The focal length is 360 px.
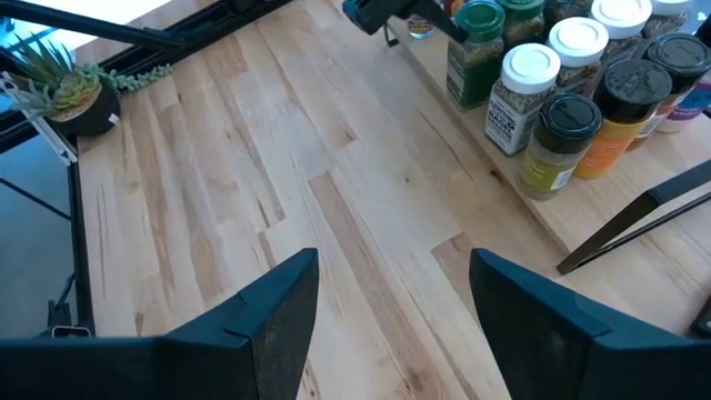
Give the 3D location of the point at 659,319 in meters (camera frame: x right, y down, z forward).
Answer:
(0.276, 0.110, 0.331)

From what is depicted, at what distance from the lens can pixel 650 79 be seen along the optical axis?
0.855 ft

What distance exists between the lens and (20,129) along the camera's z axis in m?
0.621

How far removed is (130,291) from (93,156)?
10.34 inches

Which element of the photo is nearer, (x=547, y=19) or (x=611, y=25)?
(x=611, y=25)

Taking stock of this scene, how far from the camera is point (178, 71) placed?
623 millimetres

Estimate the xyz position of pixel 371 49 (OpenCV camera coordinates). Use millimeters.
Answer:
(14, -233, 552)

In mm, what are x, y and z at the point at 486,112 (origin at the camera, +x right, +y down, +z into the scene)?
(140, -100, 405)

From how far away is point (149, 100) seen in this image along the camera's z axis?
1.990ft

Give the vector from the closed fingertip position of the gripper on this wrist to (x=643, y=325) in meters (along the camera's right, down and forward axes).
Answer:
(0.039, 0.003, -0.047)

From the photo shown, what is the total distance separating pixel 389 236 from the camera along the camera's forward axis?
1.371ft

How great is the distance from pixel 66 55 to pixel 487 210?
661mm

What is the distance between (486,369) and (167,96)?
61.7 cm

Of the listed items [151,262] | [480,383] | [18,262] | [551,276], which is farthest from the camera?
[18,262]

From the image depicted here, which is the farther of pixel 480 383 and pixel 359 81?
pixel 359 81

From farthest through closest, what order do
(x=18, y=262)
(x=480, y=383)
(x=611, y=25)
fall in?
(x=18, y=262), (x=480, y=383), (x=611, y=25)

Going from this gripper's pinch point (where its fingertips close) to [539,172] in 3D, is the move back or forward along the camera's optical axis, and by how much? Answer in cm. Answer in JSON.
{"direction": "forward", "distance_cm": 20.8}

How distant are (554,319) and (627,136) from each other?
0.296 metres

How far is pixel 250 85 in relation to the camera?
57.3 centimetres

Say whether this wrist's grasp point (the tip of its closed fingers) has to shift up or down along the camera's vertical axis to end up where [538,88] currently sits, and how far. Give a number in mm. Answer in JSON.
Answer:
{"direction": "up", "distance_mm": 111}

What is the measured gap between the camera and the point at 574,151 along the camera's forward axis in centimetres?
28.0

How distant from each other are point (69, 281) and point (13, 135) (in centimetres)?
34.1

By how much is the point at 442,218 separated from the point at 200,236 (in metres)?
0.310

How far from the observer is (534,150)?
302 millimetres

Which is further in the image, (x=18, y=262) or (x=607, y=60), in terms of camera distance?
(x=18, y=262)

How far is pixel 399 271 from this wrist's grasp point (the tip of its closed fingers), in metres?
0.297

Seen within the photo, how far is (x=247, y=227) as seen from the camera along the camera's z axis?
0.461 metres
